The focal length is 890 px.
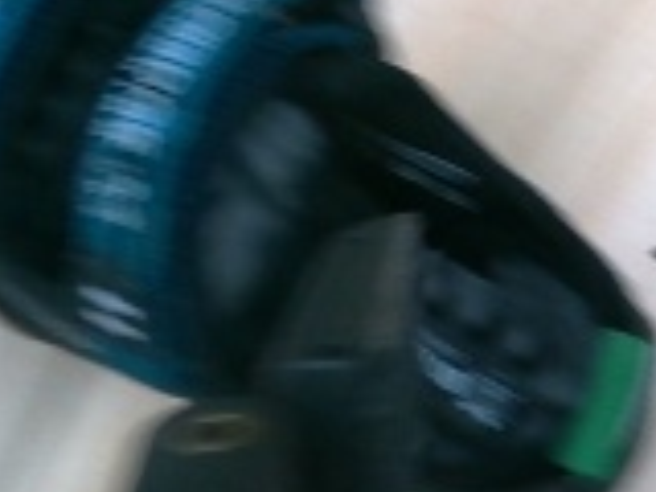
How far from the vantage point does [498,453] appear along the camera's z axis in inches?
5.74

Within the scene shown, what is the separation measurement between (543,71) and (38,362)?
0.443 feet

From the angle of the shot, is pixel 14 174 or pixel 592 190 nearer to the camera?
pixel 14 174

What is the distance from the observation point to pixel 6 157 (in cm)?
16.3

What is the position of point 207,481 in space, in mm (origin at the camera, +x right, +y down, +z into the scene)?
(-9, 18, 71)

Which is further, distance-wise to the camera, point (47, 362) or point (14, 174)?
point (47, 362)

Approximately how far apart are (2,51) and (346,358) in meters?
0.11

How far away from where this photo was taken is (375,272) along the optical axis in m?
0.10

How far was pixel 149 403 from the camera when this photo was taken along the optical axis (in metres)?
0.22

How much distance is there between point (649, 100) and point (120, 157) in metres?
0.12

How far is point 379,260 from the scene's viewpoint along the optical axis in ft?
0.33

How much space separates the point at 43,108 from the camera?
0.533 ft

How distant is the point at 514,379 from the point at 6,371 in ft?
0.42

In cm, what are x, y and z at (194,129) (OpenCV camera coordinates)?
(-1.9, -1.7, 14.2)

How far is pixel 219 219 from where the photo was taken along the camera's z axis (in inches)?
5.54

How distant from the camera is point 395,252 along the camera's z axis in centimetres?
10.3

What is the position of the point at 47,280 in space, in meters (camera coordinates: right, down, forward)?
(-0.046, 0.006, 0.163)

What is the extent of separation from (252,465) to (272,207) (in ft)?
0.23

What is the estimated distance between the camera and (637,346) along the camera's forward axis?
5.75 inches

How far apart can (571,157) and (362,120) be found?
8.2cm
